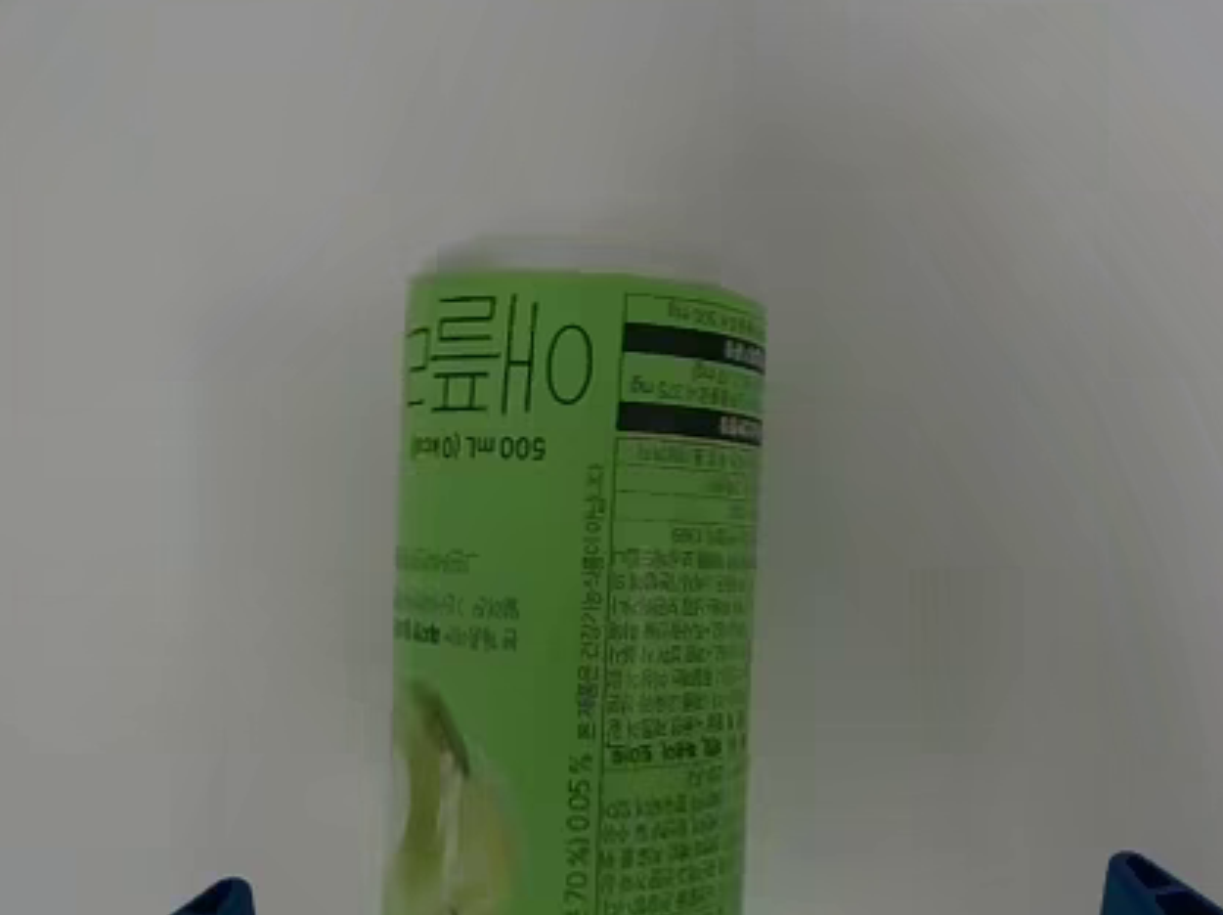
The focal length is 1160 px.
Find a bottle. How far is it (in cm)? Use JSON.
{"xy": [585, 805], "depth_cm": 17.5}
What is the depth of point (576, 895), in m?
0.174
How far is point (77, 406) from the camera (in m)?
0.249
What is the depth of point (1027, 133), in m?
0.231
